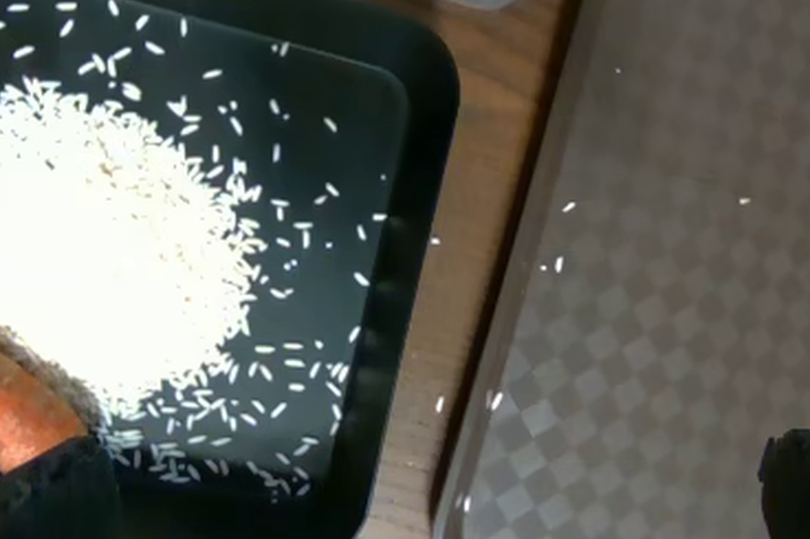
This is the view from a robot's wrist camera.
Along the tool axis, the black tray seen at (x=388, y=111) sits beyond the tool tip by 19.5 cm.
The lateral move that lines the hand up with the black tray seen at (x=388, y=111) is 1.8 cm left.
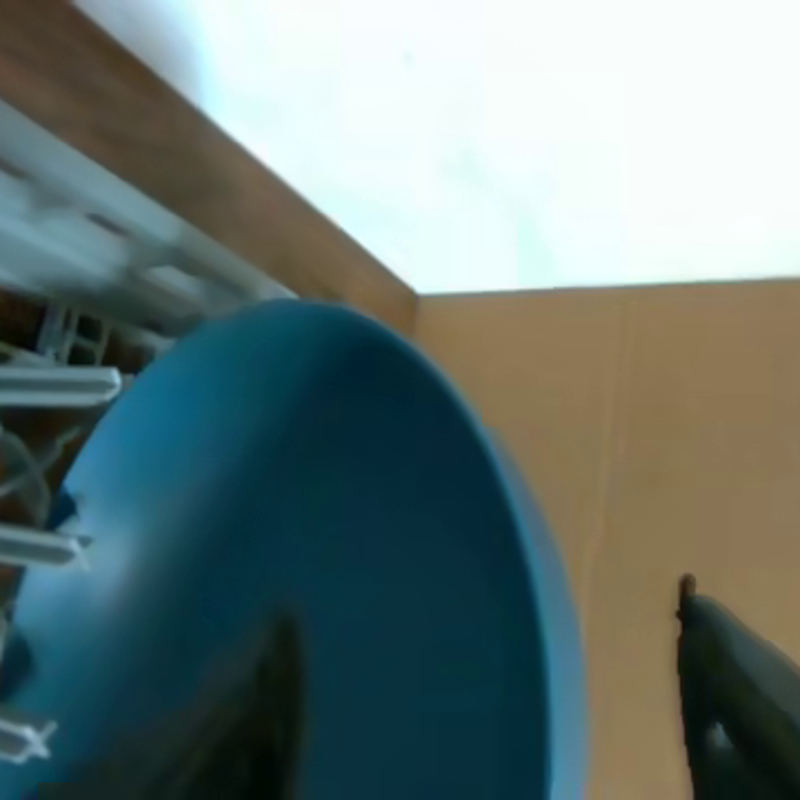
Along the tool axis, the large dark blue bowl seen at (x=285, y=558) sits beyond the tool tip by 11.4 cm.
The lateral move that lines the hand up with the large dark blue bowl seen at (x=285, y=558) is 6.1 cm left.
